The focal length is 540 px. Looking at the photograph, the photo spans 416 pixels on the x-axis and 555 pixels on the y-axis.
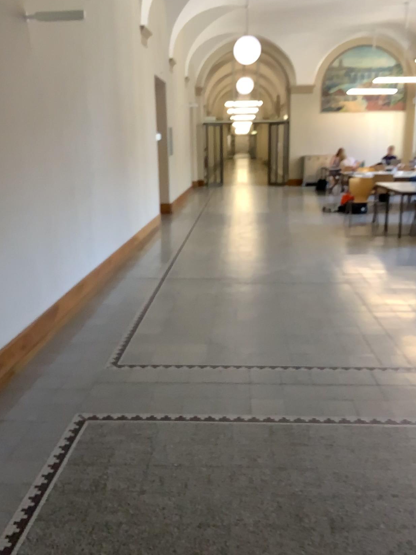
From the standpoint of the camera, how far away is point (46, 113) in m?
4.29

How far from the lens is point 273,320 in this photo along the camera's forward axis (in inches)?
181

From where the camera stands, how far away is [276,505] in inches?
90.9

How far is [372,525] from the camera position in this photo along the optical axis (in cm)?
218

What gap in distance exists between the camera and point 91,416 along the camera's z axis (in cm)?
306

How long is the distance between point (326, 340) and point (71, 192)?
260 centimetres

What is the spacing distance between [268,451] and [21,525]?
1.16 meters

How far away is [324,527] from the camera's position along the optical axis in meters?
2.17

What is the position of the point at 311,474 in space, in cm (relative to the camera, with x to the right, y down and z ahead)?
(47, 90, 250)

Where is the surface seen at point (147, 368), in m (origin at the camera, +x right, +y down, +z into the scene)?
(-0.41, 0.62, 3.70)

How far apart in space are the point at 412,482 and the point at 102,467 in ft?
4.65

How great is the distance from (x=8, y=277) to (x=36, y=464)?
1439 mm

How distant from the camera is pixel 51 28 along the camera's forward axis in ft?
14.5

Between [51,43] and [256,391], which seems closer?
[256,391]

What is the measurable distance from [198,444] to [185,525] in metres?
0.58

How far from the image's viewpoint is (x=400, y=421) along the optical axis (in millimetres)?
2954

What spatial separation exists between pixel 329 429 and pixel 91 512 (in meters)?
1.28

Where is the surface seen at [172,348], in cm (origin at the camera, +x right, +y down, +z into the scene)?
(-26, 53, 404)

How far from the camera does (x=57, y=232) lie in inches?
178
